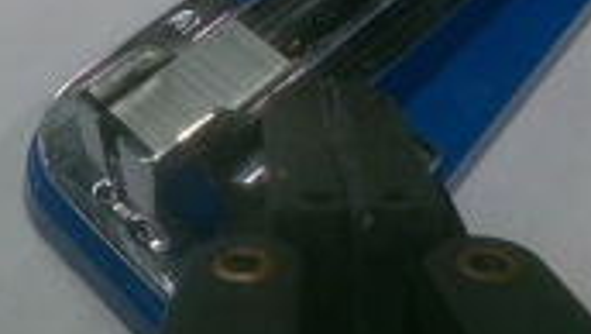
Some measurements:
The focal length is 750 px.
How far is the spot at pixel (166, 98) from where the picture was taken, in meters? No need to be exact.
0.10 meters
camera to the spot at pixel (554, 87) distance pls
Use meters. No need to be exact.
0.15 meters
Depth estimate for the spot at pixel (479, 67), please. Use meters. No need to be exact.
0.14 meters
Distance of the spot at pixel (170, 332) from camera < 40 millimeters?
Nope
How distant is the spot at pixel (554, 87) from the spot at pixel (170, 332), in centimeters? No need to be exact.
11 centimeters
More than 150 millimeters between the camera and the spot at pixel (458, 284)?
Nope
